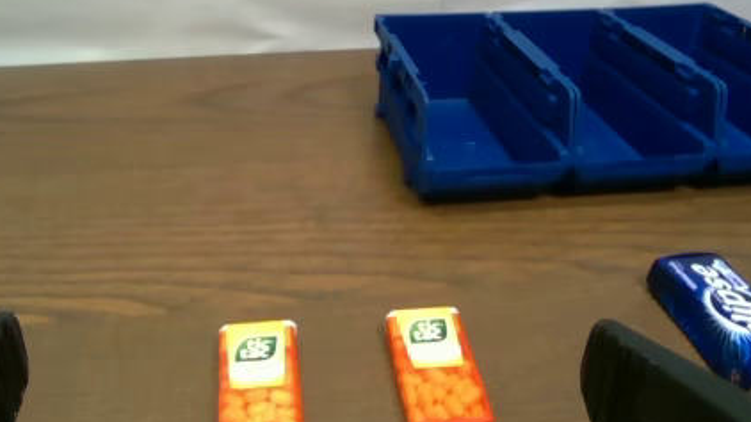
For the orange box near (449, 408) to end up at the blue tray near (627, 95), does it shift right or left?
Right.
Determine whether the blue pack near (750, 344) must move left or right to become horizontally centred in the image.
Left.
For the orange box near (449, 408) to reach the blue tray near (627, 95), which depth direction relative to the camera is needed: farther or closer?
Farther.
If the robot picked up the orange box near (449, 408) and carried it over to the blue pack, would it move up or down in the image?
Up.
The blue pack stays put while the blue tray near (627, 95) is moved to it. Is that move closer to the camera or farther from the camera?
Closer.
